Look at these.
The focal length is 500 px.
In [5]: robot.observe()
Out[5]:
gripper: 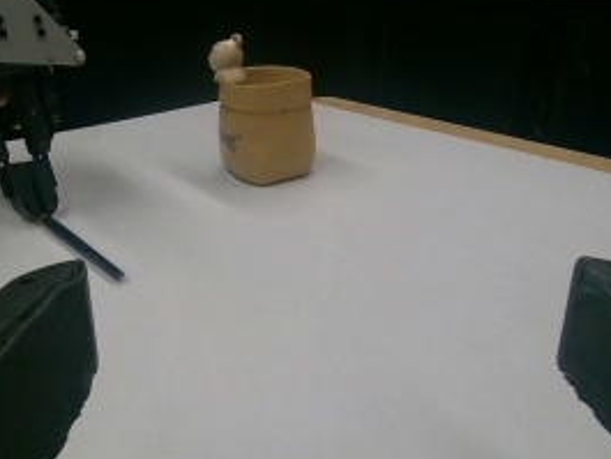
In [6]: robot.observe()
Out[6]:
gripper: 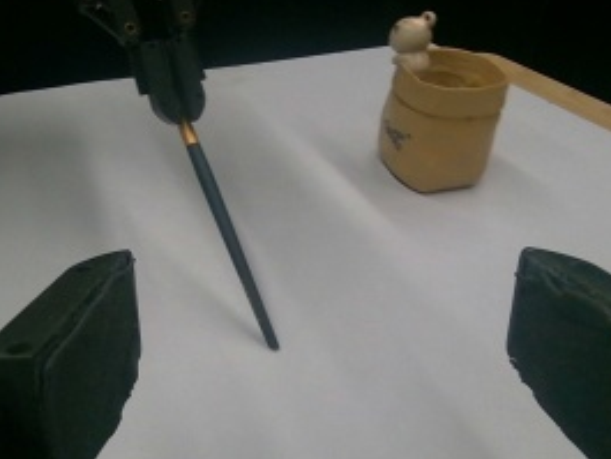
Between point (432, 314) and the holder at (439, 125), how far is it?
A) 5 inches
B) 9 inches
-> A
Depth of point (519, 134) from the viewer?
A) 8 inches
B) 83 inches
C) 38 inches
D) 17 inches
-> D
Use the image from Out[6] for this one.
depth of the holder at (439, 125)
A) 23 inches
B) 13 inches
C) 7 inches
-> B
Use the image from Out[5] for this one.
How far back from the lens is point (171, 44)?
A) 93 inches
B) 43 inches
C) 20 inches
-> B
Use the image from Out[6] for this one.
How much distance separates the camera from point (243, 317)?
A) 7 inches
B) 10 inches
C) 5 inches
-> B
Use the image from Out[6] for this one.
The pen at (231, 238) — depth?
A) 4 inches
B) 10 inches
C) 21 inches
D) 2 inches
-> B
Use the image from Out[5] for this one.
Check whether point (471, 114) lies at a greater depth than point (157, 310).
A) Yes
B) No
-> A
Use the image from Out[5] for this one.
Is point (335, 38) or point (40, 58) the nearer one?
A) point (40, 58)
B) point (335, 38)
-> A
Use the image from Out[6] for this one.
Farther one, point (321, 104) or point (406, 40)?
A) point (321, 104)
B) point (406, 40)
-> A
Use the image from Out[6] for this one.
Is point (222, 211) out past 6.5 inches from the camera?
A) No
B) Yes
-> B
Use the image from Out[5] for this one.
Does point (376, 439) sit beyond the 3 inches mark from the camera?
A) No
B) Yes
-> B
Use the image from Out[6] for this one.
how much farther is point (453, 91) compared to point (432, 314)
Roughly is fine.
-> 2 inches.
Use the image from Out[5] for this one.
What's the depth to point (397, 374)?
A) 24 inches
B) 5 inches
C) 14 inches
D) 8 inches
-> D
